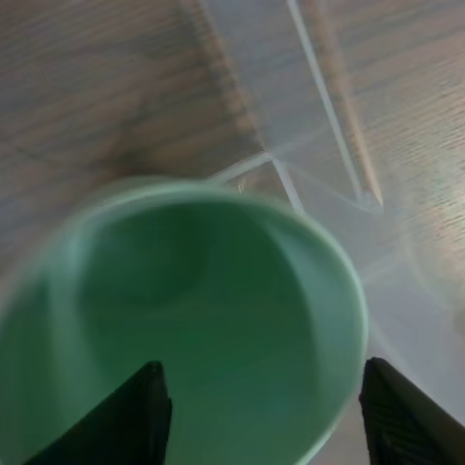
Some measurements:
Which way should you move, and how far in each direction, so you point directly at the container at (416, 116) (metres)? Answer in JSON. Count right and up as positive. -> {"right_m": 0.061, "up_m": 0.039}
In the direction the gripper is pointing, how far off is the container at (416, 116) (metres)? Answer in JSON. -> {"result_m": 0.107}
